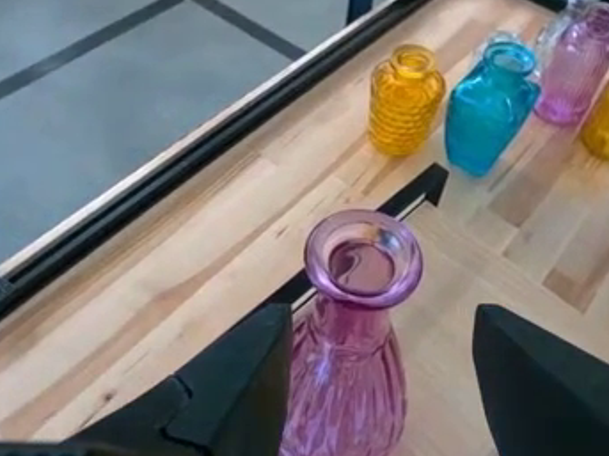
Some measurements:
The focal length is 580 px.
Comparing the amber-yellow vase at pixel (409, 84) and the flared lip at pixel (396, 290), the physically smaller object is the flared lip.
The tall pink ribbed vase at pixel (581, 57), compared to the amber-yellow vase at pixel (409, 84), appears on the right side in the image.
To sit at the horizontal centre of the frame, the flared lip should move left.
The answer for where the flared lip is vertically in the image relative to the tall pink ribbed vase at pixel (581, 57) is down.
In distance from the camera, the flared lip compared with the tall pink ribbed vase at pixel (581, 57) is closer.
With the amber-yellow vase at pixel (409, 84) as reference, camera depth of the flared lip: closer.
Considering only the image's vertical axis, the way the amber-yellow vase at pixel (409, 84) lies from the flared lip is up.
